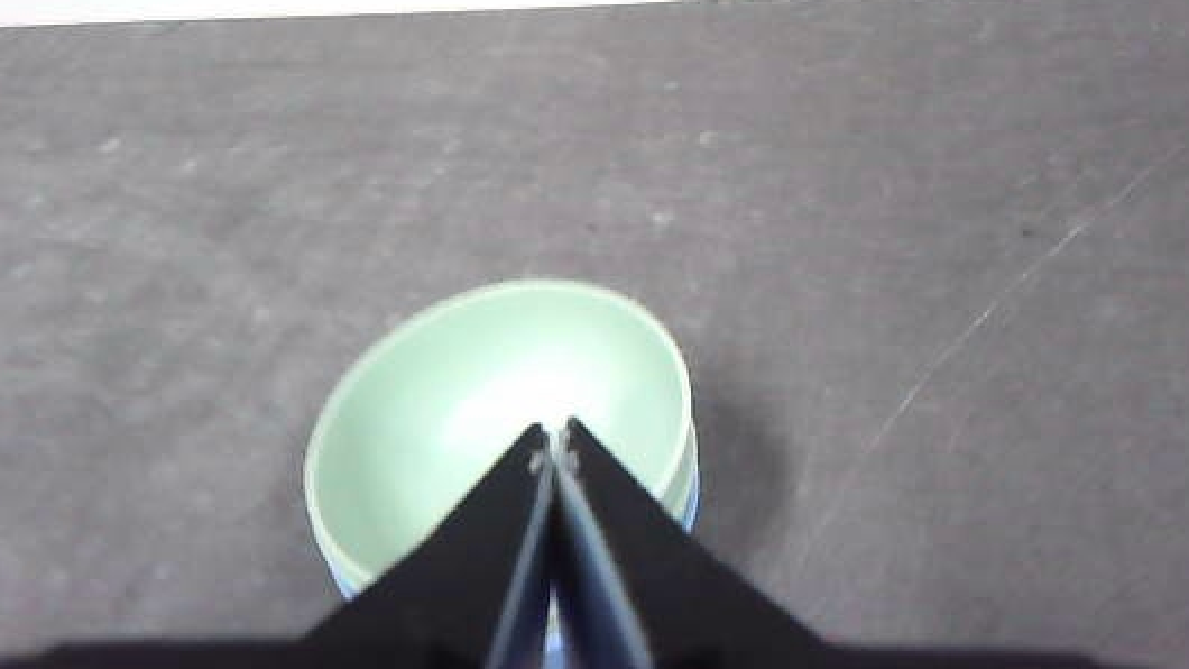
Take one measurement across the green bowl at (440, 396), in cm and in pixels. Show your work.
Real size ~ 13.3 cm
Edges: (305, 463), (689, 384)
Size in pixels = sqrt((689 - 305)**2 + (463 - 384)**2) = 392 px
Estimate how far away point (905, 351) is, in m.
0.460
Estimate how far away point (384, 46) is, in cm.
79.6
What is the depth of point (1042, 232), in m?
0.509
